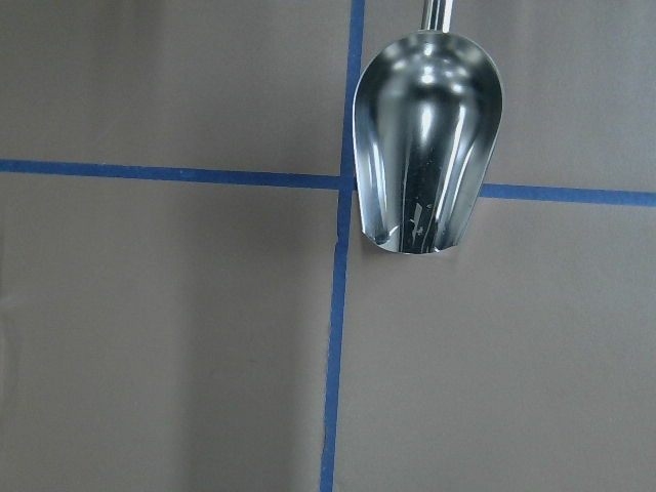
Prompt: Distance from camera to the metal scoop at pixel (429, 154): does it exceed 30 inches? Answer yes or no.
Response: no

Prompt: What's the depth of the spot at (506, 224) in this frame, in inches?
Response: It's roughly 13.6 inches from the lens.

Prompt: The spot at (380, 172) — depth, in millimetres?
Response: It's about 328 millimetres away.

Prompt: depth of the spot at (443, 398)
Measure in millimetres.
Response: The camera is 351 millimetres from the spot at (443, 398).

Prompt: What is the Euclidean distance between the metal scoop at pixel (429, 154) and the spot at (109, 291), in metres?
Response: Roughly 0.263 metres in a straight line.

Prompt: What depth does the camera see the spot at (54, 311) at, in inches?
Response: Somewhere near 14.7 inches.

